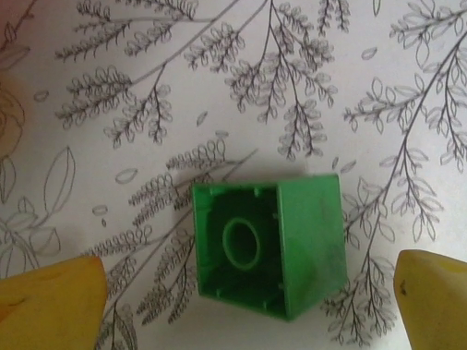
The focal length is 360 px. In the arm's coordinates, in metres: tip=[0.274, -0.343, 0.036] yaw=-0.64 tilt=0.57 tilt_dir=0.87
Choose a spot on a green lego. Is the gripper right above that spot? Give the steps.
Green lego: pixel (268, 245)
Where the gripper would land: (249, 271)
Error right in the image ~ 0.005 m
Error up in the image ~ 0.007 m
Image right, in the arm's axes = (cos(yaw), sin(yaw)) = (cos(-0.64), sin(-0.64)) = (0.802, -0.597)
Image up, in the arm's axes = (-sin(yaw), cos(yaw)) = (0.597, 0.802)
Move = error right * image right + error up * image up = 0.005 * (0.802, -0.597) + 0.007 * (0.597, 0.802) = (0.008, 0.003) m
Goal = tip + move = (0.274, -0.343) + (0.008, 0.003) = (0.282, -0.340) m
Distance to move = sqrt(0.008**2 + 0.003**2) = 0.009 m
Lined up (within 0.02 m)? 0.009 < 0.02, so yes
